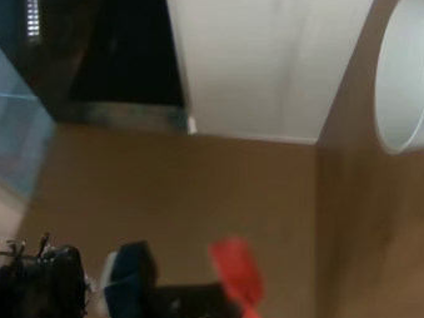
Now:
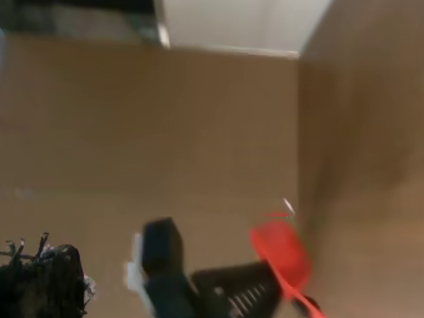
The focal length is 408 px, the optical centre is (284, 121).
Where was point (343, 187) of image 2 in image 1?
[351, 260]
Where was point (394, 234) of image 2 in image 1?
[391, 297]
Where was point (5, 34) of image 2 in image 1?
[56, 126]
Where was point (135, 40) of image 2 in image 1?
[167, 129]
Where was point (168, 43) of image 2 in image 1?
[195, 130]
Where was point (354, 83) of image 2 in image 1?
[357, 155]
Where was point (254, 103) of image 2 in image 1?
[274, 187]
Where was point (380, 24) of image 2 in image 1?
[374, 97]
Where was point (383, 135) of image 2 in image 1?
[378, 198]
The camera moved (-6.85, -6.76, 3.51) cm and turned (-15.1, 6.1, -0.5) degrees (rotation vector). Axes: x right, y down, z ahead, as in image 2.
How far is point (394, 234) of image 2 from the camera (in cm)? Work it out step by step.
Match in image 1: (391, 297)
Lens distortion: small
Without the rotation = (391, 297) rotated by (15.1, -6.1, 0.5) degrees = (339, 178)
Disparity in y = 178 - 234 = -56 px
Pixels from centre = 178 - 121 = 57 px
Depth = (focal length · move down - pixels from centre · move ahead) / disparity = (408 · (-6.76) - 57 · 3.51) / (-56) = (-2758.08 - 200.07) / (-56) = -2958.15 / (-56) = 52.8 cm
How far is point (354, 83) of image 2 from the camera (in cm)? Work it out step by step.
Match in image 1: (357, 155)
Lens distortion: small
Without the rotation = (357, 155) rotated by (15.1, -6.1, 0.5) degrees = (313, 47)
Disparity in x = 313 - 354 = -41 px
Pixels from centre = 313 - 284 = 29 px
Depth = (focal length · move right - pixels from centre · move ahead) / disparity = (408 · (-6.85) - 29 · 3.51) / (-41) = (-2794.8 - 101.79) / (-41) = -2896.59 / (-41) = 70.6 cm
